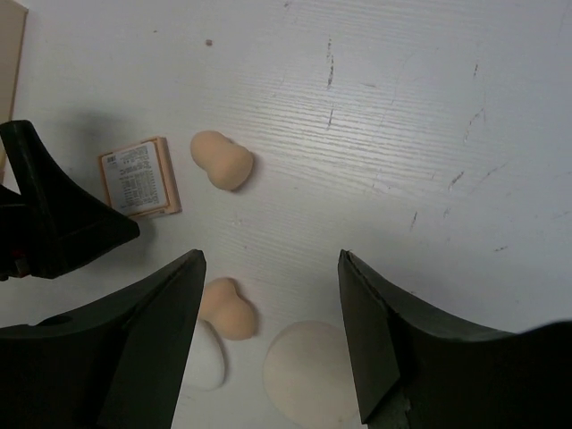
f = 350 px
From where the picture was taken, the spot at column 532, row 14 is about 24 cm away.
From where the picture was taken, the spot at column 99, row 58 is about 33 cm away.
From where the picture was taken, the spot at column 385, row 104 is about 27 cm away.
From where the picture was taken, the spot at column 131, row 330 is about 8 cm away.
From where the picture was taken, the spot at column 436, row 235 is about 27 cm away.
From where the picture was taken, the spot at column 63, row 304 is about 36 cm away.
